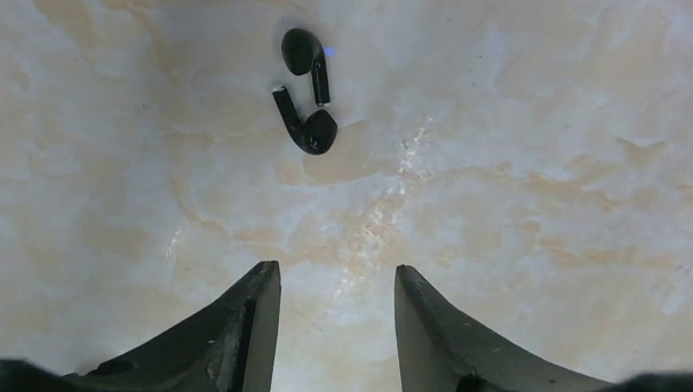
- Check whether the distance from the camera to point <628, 311> exceeds 0.2 meters. Return a boolean.
= True
- Need depth of point <461, 257> from the camera. [m] Leave out the unit.
= 0.243
- Please report the distance between the lens and point <414, 206>. [m] Leave out the unit.
= 0.228
- Quick sanity check: point <110, 201> more than 0.087 meters out from the camera? Return a boolean.
= True
- From point <174, 50>, how far is point <461, 257> (m)? Leave out the unit.
= 0.158
- Which is the more faraway one, point <174, 50> or point <152, 328>?
= point <152, 328>
- Point <110, 201> from point <454, 12>, distance (m)? Leave out the unit.
= 0.160
